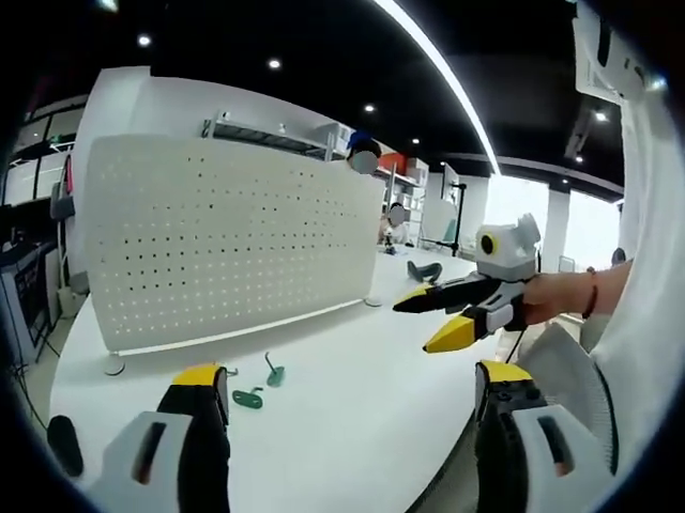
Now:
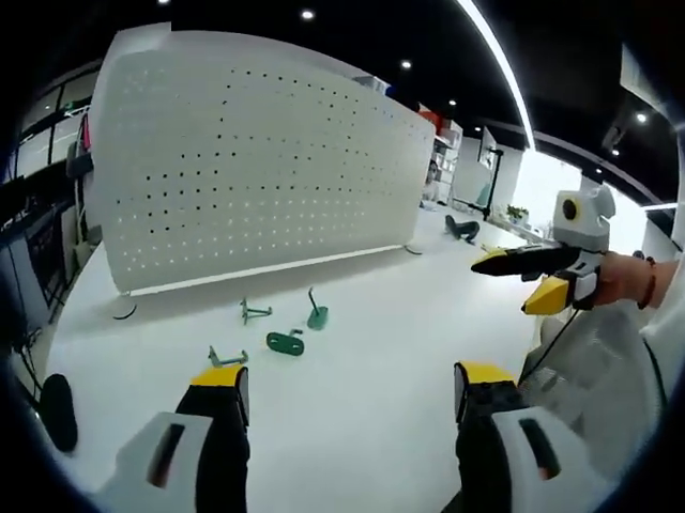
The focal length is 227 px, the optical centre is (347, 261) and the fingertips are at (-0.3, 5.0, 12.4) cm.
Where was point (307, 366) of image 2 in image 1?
[267, 417]
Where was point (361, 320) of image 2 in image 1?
[315, 376]
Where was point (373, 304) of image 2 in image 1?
[326, 361]
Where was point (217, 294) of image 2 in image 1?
[191, 356]
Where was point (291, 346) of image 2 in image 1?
[252, 402]
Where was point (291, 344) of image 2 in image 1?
[252, 400]
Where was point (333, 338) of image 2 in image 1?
[291, 393]
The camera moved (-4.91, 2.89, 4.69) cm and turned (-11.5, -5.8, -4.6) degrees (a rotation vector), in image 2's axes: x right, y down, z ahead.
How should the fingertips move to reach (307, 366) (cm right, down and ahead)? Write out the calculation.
Match in image 1: (267, 417)
Lens distortion: too large to triangulate
Depth ~ 23.1 cm
Right of the camera ~ -4.4 cm
Down from the camera ~ 11.6 cm
From the fingertips = (right, down, depth) - fingertips = (-4.4, 11.6, 23.1) - (-0.3, 5.0, 12.4) = (-4.1, 6.6, 10.7) cm
Is that point where the fingertips would close? no
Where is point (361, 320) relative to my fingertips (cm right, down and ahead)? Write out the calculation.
Match in image 1: (315, 376)
Lens distortion: too large to triangulate
Depth ~ 32.3 cm
Right of the camera = (x - centre x) * depth / focal length = (361 - 347) * 32.3 / 227 = 2.0 cm
Down from the camera = (y - centre y) * depth / focal length = (320 - 261) * 32.3 / 227 = 8.4 cm
From the fingertips = (right, down, depth) - fingertips = (2.0, 8.4, 32.3) - (-0.3, 5.0, 12.4) = (2.3, 3.4, 19.9) cm
Is that point where the fingertips would close? no
